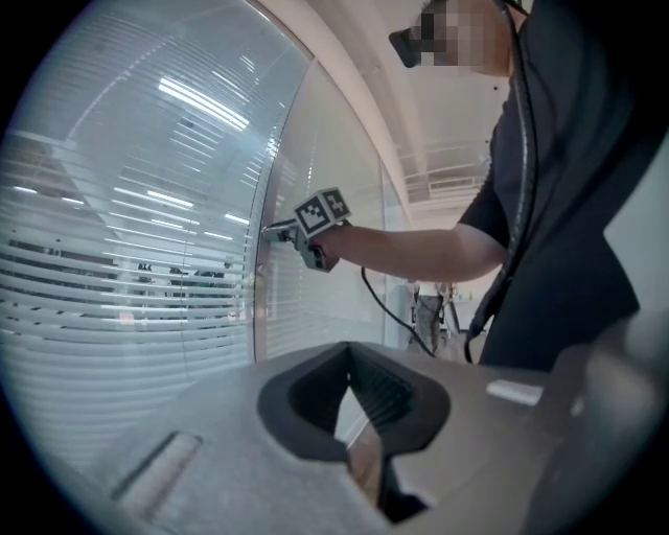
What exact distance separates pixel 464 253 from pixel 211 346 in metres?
0.495

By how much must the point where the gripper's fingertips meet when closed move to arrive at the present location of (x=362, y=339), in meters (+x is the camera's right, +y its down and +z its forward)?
(0.132, 0.345, 0.704)

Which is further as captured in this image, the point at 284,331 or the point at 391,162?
the point at 391,162

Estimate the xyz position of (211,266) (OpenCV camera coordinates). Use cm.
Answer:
(-24.3, 0.1, 26.1)

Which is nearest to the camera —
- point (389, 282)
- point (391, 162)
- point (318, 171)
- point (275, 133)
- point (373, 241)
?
point (373, 241)

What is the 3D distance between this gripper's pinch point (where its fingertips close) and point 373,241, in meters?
0.195

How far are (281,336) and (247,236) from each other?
265mm

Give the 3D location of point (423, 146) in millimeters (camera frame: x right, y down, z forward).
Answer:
(1487, -2052, 2105)

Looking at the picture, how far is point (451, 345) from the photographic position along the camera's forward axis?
1.948 m

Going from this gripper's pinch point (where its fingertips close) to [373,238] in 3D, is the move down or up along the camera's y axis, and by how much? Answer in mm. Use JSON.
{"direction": "up", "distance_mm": 103}

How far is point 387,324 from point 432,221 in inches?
112.75

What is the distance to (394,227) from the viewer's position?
1587 mm

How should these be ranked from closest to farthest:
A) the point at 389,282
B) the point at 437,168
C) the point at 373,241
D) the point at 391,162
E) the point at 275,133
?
the point at 373,241 → the point at 275,133 → the point at 389,282 → the point at 391,162 → the point at 437,168

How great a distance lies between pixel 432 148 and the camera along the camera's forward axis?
2.102m

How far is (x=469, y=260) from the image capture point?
22.1 centimetres

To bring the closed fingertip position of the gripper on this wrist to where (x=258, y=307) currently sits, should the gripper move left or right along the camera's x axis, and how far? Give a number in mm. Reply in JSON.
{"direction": "left", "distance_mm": 187}

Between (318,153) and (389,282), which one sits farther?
(389,282)

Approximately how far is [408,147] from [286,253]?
302.1cm

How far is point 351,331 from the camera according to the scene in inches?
28.02

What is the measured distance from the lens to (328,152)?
2.025 ft

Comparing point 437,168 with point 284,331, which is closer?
point 284,331

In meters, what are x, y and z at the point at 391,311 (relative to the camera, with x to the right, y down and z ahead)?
(0.482, 0.399, 1.319)

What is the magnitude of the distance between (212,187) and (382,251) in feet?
1.187

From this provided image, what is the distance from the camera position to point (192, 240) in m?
0.232

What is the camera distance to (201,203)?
9.49 inches

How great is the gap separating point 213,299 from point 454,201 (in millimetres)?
3614

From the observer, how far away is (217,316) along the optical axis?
0.864ft
